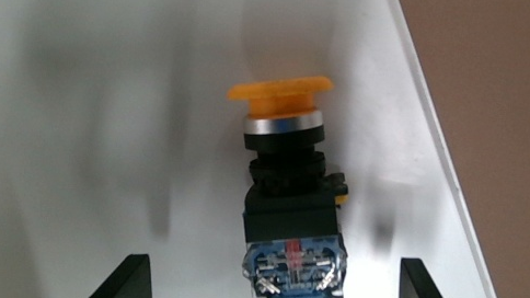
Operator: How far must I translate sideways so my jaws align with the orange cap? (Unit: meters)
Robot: Right 0.004 meters
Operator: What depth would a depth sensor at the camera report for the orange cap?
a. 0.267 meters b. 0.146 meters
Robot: b.
